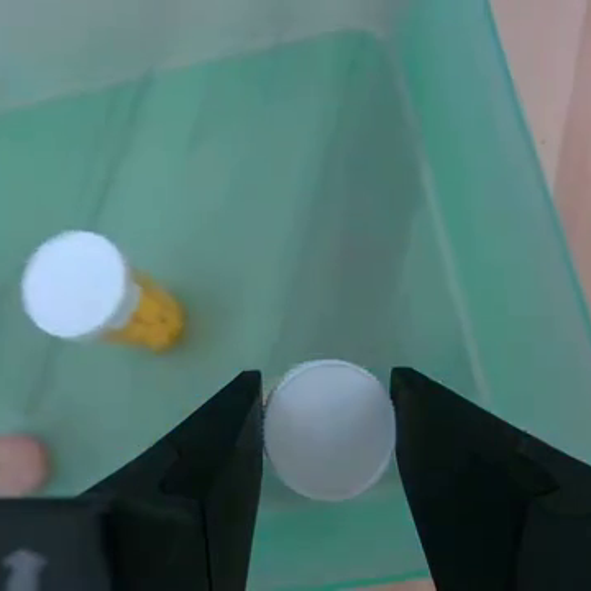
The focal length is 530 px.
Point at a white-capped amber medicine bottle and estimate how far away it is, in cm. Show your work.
Pixel: (324, 434)
Opposite edges: (329, 360), (329, 501)
Size in the image = 501 - 360 = 141 px
Real size ≈ 2.6 cm
Depth = focal length · real size / size in the image = 530 · 2.6 / 141 = 9.8 cm
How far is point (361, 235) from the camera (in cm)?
18.6
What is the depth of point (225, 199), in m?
0.194
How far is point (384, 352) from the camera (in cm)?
17.7
